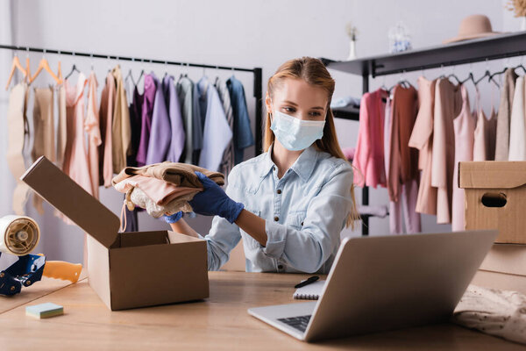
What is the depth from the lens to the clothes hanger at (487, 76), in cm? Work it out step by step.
Opposite edges: (474, 84), (499, 85)
True size parallel to the image plane ≈ 14.6 cm
Size in pixels = √((499 − 474)² + (85 − 84)²) = 25 px
Focal length ≈ 490 px
Depth = focal length × true size / size in pixels = 490 × 14.6 / 25 = 286.2 cm
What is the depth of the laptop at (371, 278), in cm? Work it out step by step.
Opposite edges: (247, 309), (474, 275)
True size parallel to the image plane ≈ 32.8 cm
Size in pixels = √((474 − 247)² + (309 − 275)²) = 230 px
Depth = focal length × true size / size in pixels = 490 × 32.8 / 230 = 69.9 cm
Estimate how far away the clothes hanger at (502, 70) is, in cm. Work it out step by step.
Opposite edges: (488, 80), (509, 61)
True size parallel to the image plane ≈ 16.7 cm
Size in pixels = √((509 − 488)² + (80 − 61)²) = 28 px
Depth = focal length × true size / size in pixels = 490 × 16.7 / 28 = 292.2 cm
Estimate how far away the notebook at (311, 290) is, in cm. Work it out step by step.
Opposite edges: (292, 296), (325, 283)
True size parallel to the image plane ≈ 7.1 cm
Size in pixels = √((325 − 292)² + (296 − 283)²) = 35 px
Depth = focal length × true size / size in pixels = 490 × 7.1 / 35 = 99.4 cm
